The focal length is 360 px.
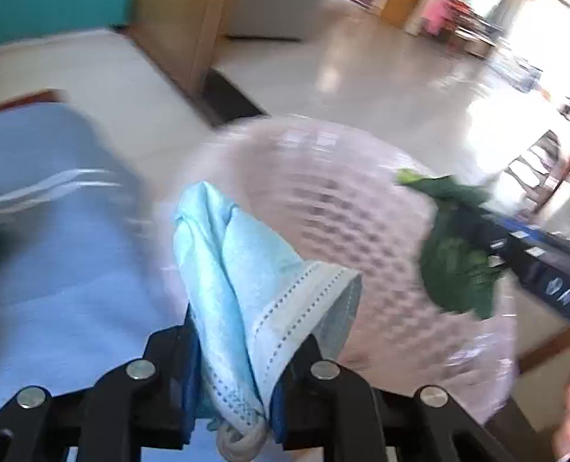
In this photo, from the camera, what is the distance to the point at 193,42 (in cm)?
100.6

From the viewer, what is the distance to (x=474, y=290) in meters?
0.190

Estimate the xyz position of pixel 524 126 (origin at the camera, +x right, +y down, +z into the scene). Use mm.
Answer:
(2511, -1007, 2967)

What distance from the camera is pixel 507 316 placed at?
24.6 cm

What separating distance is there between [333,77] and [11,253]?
1.776 metres

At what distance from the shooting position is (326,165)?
32.8cm

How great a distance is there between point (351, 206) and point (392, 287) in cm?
10.2

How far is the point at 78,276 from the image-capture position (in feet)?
0.623

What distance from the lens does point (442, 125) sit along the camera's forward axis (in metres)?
1.868

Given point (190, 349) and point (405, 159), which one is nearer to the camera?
point (190, 349)

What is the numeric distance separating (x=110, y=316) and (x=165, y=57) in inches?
48.85

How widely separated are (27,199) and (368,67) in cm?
218.6

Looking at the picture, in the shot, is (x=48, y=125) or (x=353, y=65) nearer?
(x=48, y=125)

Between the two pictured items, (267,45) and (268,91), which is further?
(267,45)

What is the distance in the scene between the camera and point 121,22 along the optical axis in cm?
125.9

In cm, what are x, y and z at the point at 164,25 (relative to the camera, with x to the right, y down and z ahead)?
(-42.1, -75.5, 110.0)

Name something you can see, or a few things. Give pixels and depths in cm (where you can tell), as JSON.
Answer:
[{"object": "pale pink mesh basket", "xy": [338, 189]}, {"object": "blue striped cloth", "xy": [58, 270], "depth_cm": 18.8}, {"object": "green leaves", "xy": [454, 265], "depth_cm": 19.7}, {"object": "crumpled light-blue face mask", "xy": [250, 282], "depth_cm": 9.9}]

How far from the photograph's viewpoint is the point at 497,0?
3703 mm
